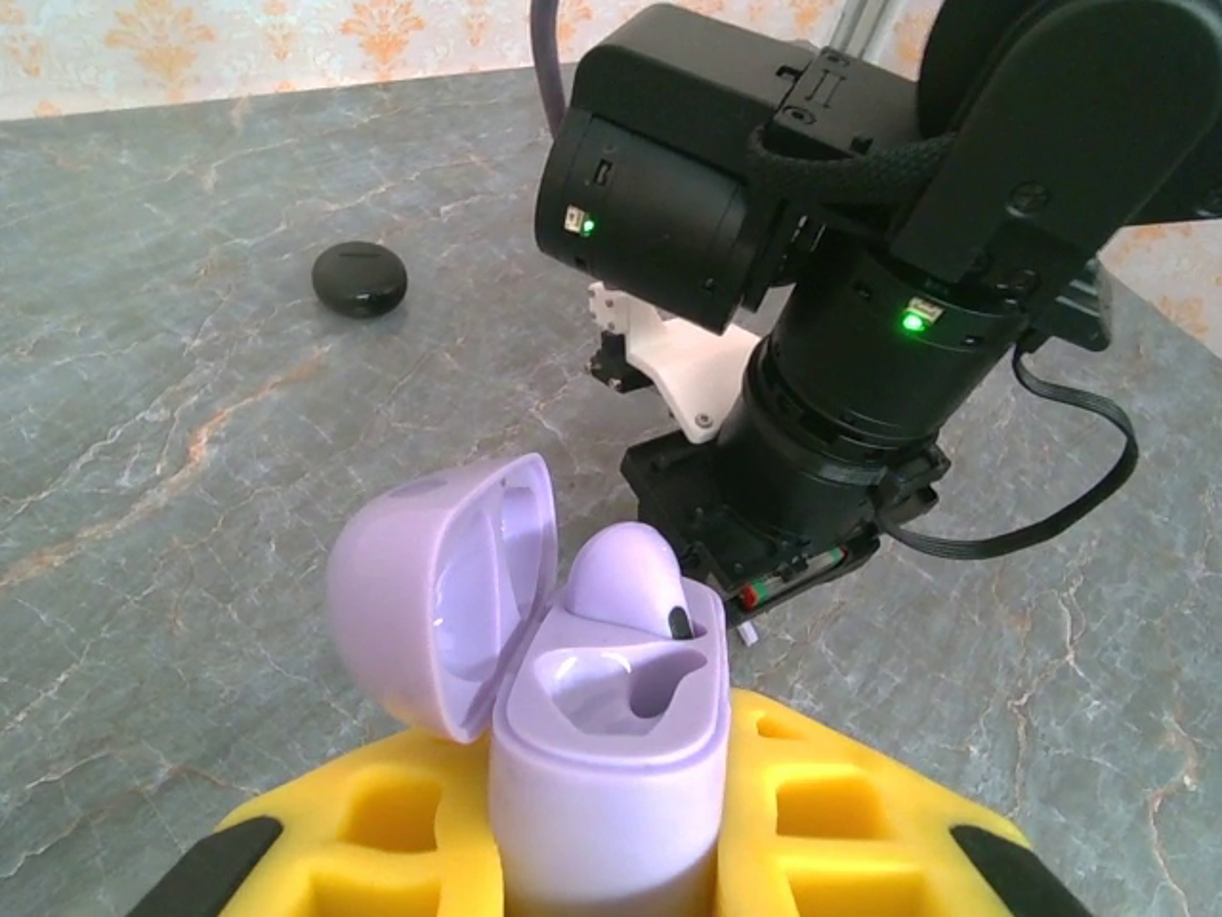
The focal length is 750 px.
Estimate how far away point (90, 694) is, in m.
0.27
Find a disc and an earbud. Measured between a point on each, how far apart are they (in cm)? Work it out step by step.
Disc: at (359, 281), depth: about 39.4 cm
Earbud: at (629, 575), depth: about 7.9 cm
Offset across the image: about 16.8 cm
Depth offset = 39.4 - 7.9 = 31.5 cm
Straight-line distance = sqrt(offset across the image^2 + depth offset^2) = sqrt(16.8^2 + 31.5^2) = 35.7 cm
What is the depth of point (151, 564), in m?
0.30
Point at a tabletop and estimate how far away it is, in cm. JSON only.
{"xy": [174, 440], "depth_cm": 33.5}
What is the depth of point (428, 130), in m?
0.52
